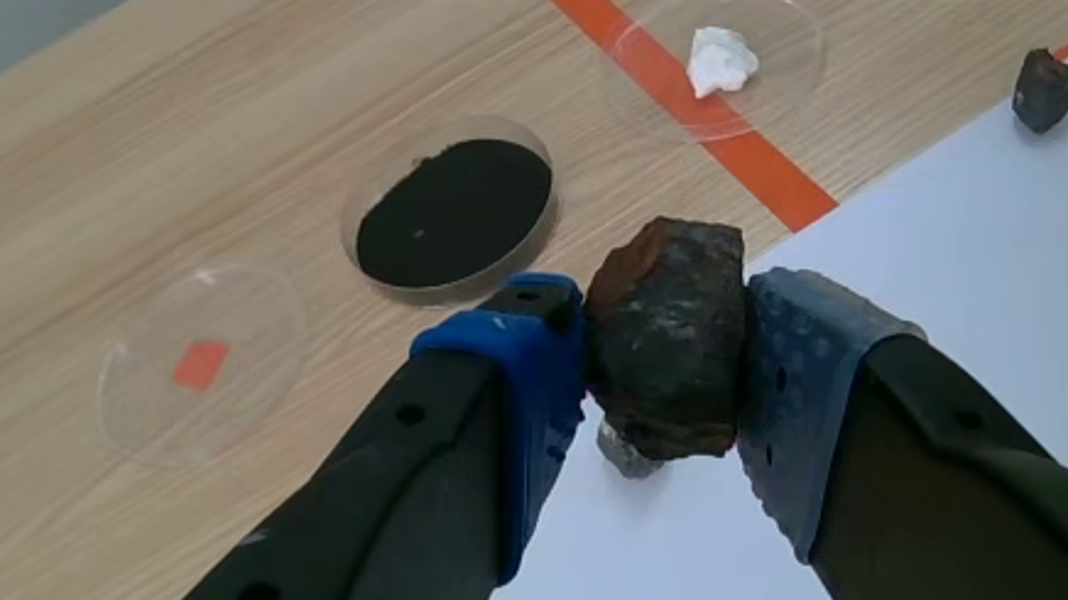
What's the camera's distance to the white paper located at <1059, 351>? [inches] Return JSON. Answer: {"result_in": 11.4}
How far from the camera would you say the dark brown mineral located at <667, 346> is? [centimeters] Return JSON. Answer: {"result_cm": 13.5}
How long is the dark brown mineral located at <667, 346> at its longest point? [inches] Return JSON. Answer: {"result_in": 1.5}
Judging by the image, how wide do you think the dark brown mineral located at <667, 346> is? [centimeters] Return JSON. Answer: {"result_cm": 2.3}
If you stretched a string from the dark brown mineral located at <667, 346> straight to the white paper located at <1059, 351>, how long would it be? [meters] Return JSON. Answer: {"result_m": 0.205}
